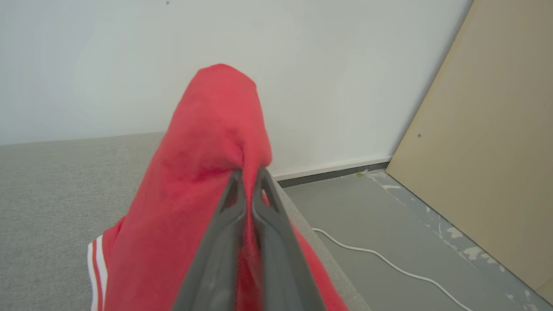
Query: Give me the range from the camera to point 346,20. (in millimeters) Format: JSON
Result: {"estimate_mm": 656}
Query: Give me the range from the camera to point 108,109. (in millimeters) Format: JSON
Result: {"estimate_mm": 520}
Query: Give me the range from the camera to point 119,152. (in millimeters) Format: JSON
Result: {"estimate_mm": 371}
Query: Give me the range from the camera to point 22,179. (in millimeters) Format: JSON
Result: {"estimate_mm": 275}
Query: Give me the range from the camera to point 310,102. (in millimeters) Format: JSON
Result: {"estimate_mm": 735}
Query: Give me the range from the camera to point 88,26. (in millimeters) Format: JSON
Result: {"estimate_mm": 442}
Query: Taking 100 mm as the threshold, is point 27,308 beyond it from the camera? Format: JSON
Result: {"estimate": true}
Query: Distance of point 346,20 relative to point 88,26 (millimeters)? Format: JSON
Result: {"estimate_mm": 570}
